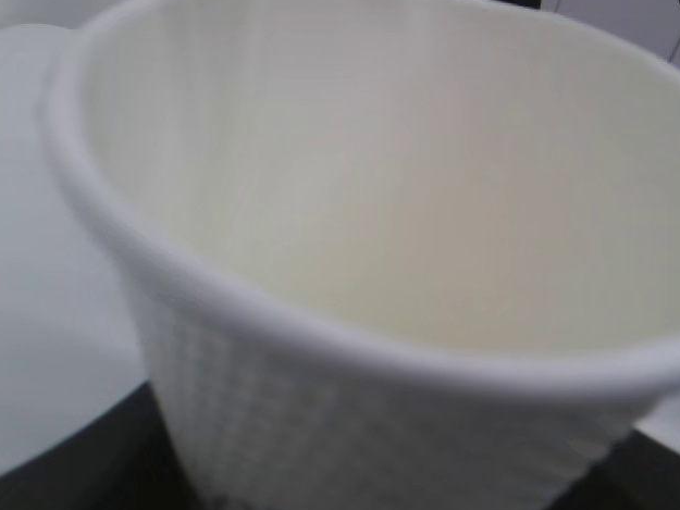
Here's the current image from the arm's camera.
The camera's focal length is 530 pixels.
Looking at this photo, what's the depth of the point at (x=23, y=127), in centimetres?
38.4 cm.
Does the point at (x=101, y=392) fall at a range of less than 40 cm from the camera?
Yes.
The point at (x=56, y=287) is how far from the camera, in centimetres?
26.6 cm.
From the camera, how far is the point at (x=95, y=320), in centimetres?
25.4 cm.
distance from the point at (x=95, y=320) to the point at (x=101, y=392), in centimetres?
4.2 cm.
the point at (x=669, y=424) further than 10 cm from cam
Yes.
Going by depth from the camera, is the point at (x=122, y=369) the nearer one relative to the point at (x=24, y=13)?
Yes.
